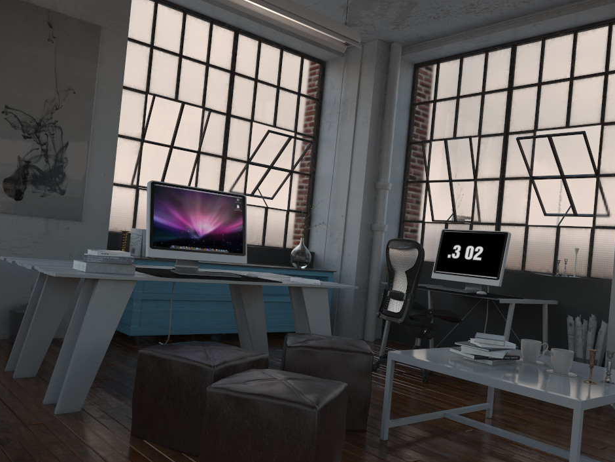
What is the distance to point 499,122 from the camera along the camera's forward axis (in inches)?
231

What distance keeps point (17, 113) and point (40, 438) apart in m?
2.91

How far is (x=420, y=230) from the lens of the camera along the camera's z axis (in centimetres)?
649

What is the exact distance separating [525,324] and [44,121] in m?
4.47

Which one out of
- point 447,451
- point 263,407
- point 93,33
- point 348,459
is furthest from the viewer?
point 93,33

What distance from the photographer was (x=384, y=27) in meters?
6.00

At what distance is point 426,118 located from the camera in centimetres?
657

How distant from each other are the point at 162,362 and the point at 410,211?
14.8 feet

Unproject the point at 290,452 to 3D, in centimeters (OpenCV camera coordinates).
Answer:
(-6, 76, 199)

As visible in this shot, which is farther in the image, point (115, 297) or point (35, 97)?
point (35, 97)

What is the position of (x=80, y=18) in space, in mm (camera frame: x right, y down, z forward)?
(-1871, -1744, 4795)

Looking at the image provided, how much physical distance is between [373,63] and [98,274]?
14.3ft

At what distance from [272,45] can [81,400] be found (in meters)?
4.65

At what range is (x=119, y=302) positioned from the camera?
3.04 metres

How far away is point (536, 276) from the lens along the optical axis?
17.2 ft

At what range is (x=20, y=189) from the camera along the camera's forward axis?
452 cm

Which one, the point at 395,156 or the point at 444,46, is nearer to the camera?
the point at 444,46

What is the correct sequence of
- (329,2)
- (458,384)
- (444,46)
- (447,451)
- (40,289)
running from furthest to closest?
(444,46) → (329,2) → (458,384) → (40,289) → (447,451)

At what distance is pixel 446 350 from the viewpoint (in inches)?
123

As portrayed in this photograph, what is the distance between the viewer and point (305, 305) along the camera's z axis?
3.89 meters

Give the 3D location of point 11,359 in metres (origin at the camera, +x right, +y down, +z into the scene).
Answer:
(-1.83, 0.79, 3.57)

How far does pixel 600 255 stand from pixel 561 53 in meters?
1.92

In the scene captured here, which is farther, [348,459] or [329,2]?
[329,2]
